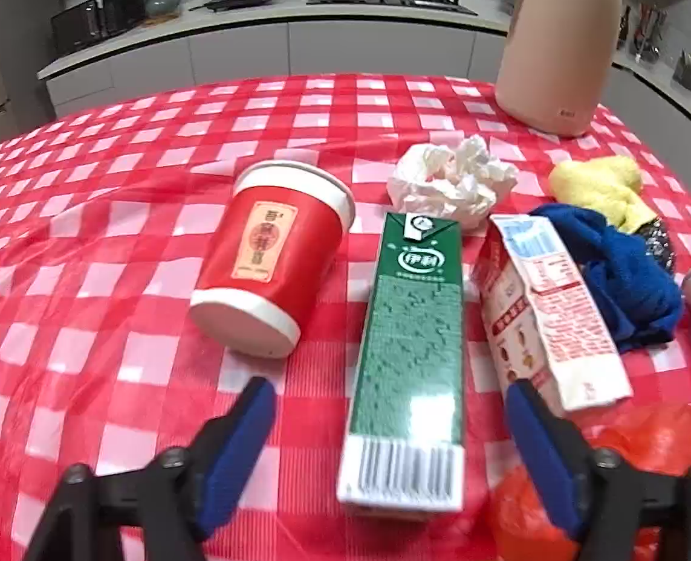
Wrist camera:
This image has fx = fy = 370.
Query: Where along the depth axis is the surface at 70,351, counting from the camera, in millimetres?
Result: 177 mm
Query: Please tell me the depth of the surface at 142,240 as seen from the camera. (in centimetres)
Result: 23.5 cm
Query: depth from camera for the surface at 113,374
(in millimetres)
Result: 170 mm
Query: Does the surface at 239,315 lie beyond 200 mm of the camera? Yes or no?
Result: No
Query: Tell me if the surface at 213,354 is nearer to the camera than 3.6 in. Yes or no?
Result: No
